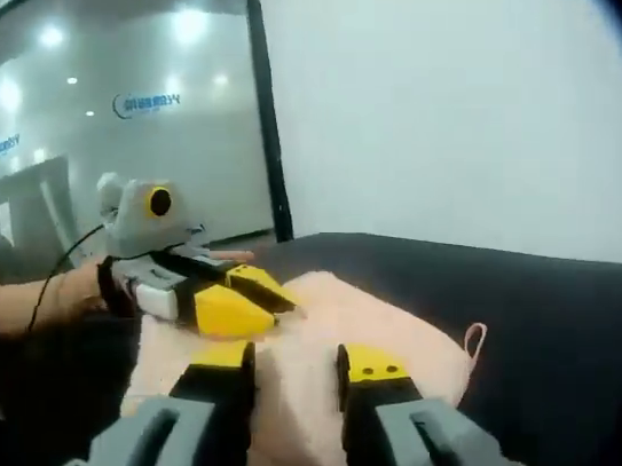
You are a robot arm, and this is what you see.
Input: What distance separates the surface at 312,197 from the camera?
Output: 75.9cm
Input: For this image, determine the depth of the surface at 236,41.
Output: 71.4cm
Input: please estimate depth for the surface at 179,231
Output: 19.8cm
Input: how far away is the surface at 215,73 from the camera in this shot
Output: 70.4cm
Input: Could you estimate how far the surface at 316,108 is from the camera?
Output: 63.7cm
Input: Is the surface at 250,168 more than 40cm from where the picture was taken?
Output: yep
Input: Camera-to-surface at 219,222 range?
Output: 81.1cm
